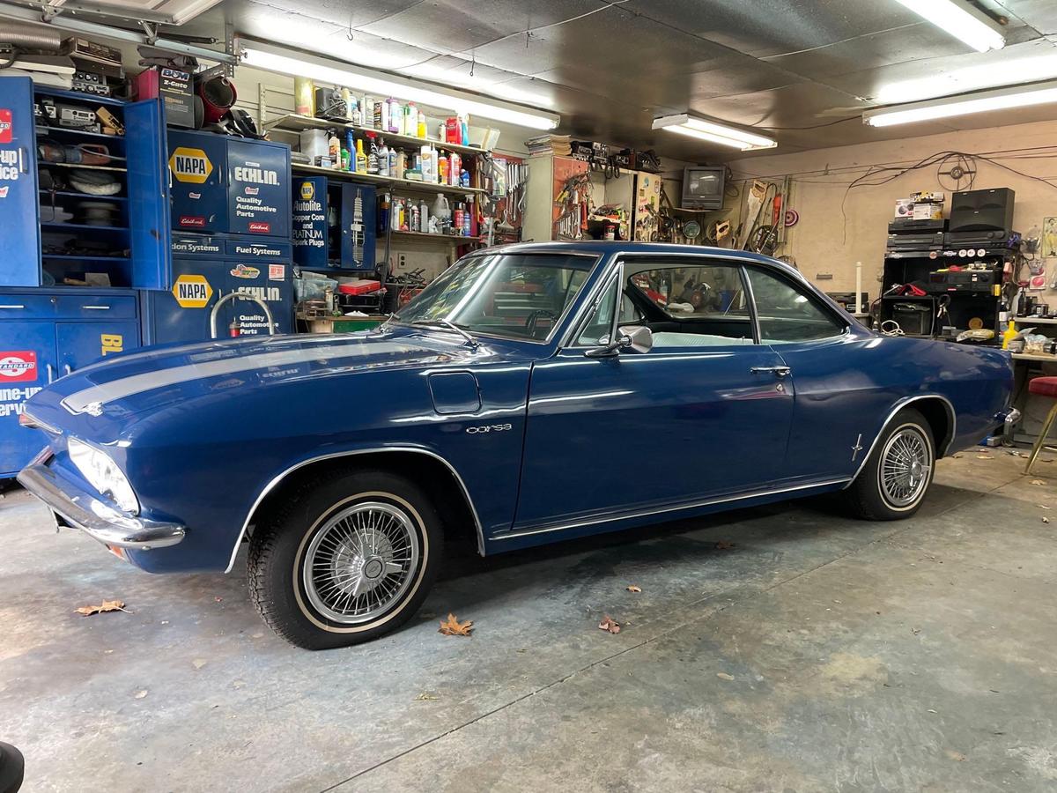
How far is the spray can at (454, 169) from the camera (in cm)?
799.2
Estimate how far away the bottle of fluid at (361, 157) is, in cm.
726.2
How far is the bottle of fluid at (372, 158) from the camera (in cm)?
734.0
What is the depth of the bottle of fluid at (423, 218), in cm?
798.0
